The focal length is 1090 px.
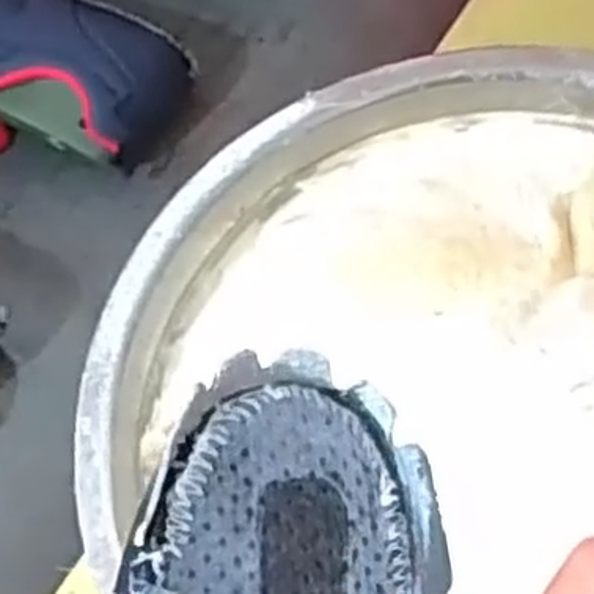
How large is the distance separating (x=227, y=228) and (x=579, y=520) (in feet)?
0.648

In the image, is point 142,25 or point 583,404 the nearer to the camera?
point 583,404

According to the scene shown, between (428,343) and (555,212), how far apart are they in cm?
8.7

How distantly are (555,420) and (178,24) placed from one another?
0.408 m

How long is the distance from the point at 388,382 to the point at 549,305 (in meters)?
0.078

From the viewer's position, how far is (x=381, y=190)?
1.660 feet

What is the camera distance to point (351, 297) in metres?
0.484

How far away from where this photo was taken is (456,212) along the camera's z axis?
0.497 m

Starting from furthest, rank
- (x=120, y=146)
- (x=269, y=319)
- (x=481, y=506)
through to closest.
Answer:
(x=120, y=146)
(x=269, y=319)
(x=481, y=506)

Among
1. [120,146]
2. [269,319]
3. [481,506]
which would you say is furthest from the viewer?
[120,146]

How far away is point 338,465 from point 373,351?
0.541ft

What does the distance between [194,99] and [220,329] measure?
246 mm

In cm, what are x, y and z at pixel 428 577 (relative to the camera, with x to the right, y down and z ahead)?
(3.7, 7.9, 29.9)

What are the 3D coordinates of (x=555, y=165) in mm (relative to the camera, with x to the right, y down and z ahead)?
(119, -60, 500)

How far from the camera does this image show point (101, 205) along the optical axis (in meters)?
0.658

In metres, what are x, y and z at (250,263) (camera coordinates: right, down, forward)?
(-0.021, -0.015, 0.497)

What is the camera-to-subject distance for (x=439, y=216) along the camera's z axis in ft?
1.632

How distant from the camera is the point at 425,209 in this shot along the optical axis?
49.9 cm

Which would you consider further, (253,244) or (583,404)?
(253,244)

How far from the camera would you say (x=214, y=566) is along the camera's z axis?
271mm

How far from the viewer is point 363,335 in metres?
0.472

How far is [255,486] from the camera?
11.33 inches
